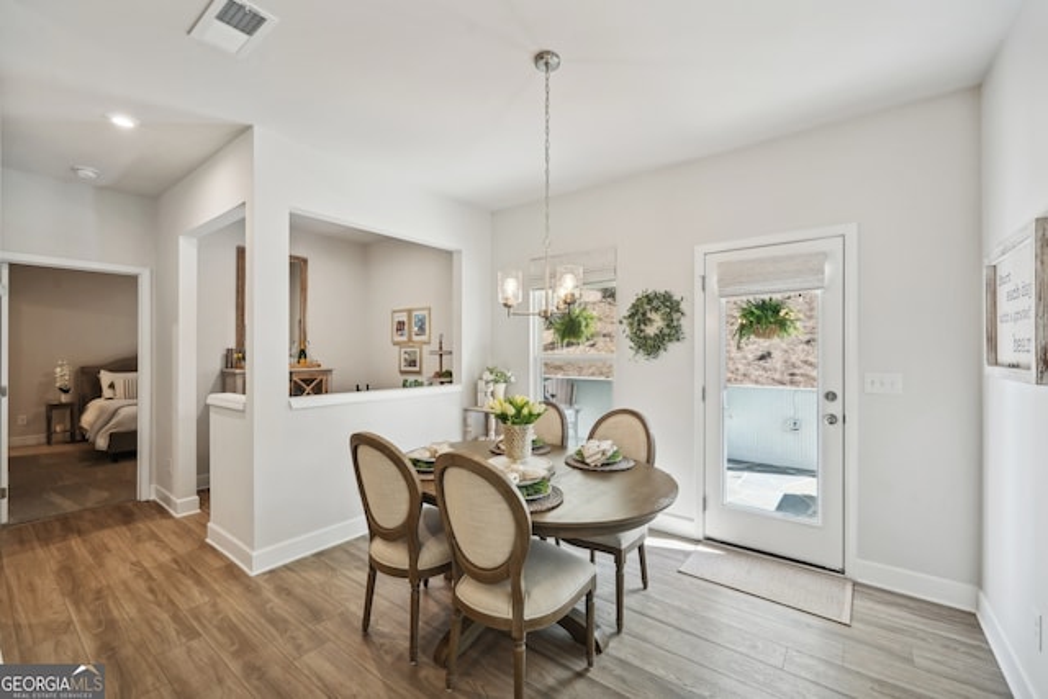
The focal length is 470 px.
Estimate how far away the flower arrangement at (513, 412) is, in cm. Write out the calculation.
Edge pixels: (489, 408), (545, 408)
True span ~ 25.9 cm
Span in pixels = 545 - 489 = 56 px
Depth = focal length * true span / span in pixels = 470 * 25.9 / 56 = 217.4 cm
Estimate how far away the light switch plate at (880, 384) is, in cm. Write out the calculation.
Edge pixels: (863, 383), (902, 383)
True span ~ 22.4 cm
Span in pixels = 902 - 863 = 39 px
Depth = focal length * true span / span in pixels = 470 * 22.4 / 39 = 269.9 cm
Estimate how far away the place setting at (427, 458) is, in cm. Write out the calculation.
Edge pixels: (408, 451), (451, 451)
True span ~ 21.4 cm
Span in pixels = 451 - 408 = 43 px
Depth = focal length * true span / span in pixels = 470 * 21.4 / 43 = 233.9 cm
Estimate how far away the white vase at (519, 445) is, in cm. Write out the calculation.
Edge pixels: (517, 424), (517, 462)
True span ~ 17.7 cm
Span in pixels = 462 - 424 = 38 px
Depth = focal length * true span / span in pixels = 470 * 17.7 / 38 = 218.9 cm
